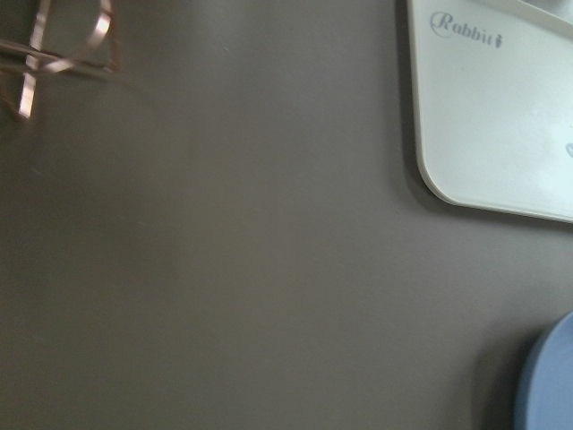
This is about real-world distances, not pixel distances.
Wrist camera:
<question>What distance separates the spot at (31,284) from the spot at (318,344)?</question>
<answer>Roughly 17.5 centimetres.</answer>
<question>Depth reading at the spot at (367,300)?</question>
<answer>The spot at (367,300) sits about 29.9 centimetres away.</answer>
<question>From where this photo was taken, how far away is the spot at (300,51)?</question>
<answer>32.0 centimetres or so.</answer>
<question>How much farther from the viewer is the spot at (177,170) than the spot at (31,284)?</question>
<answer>Roughly 4.1 centimetres.</answer>
